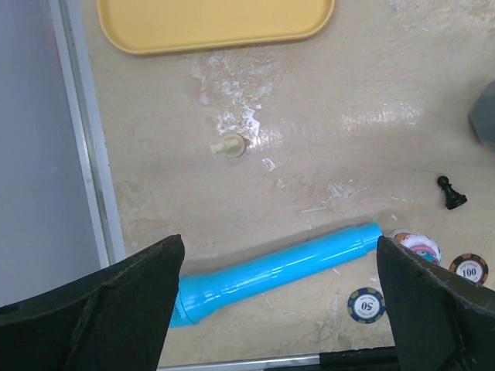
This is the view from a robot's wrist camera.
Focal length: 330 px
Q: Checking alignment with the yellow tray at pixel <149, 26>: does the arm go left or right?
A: left
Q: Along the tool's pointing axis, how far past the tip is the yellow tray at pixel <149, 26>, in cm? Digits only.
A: 24.8
